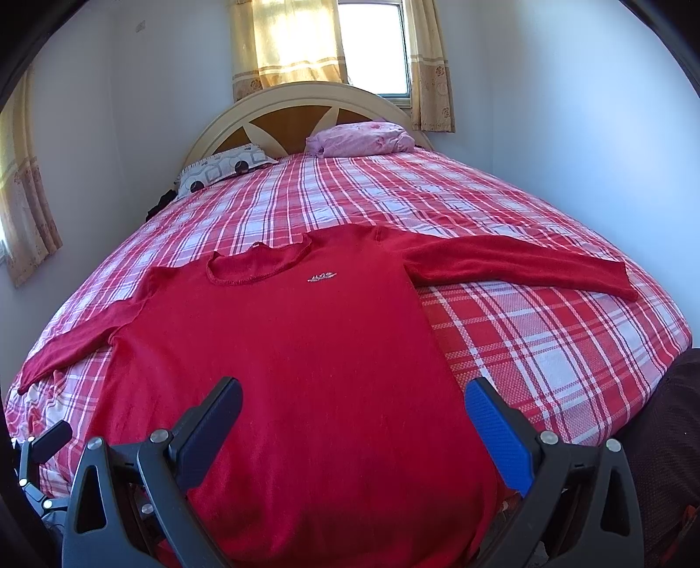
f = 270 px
**Looking from the camera, how much further away is the plaid bed near (546, 350) than the surface at (204, 493) in cm? Don't use digits.**
Six centimetres.

**Quick one: depth of the surface at (177, 393) in cm? Don't use digits.**
Twenty centimetres.

**What's the depth to the surface at (549, 384) in cm? Don't use digits.**
Seventeen centimetres.

**What's the z-distance of the surface at (337, 423) from the camera in cm? Don't use digits.**
Seventeen centimetres.

**depth of the surface at (280, 161)
(Unit: cm) Don't use digits.**
One hundred twenty-four centimetres.

**How far from the camera would you say the surface at (341, 253) is in cm? Don't use digits.**
Thirty-six centimetres.

**Tell me the distance between the camera and the surface at (350, 230). (Unit: cm) Don't use digits.**
Thirty-nine centimetres.

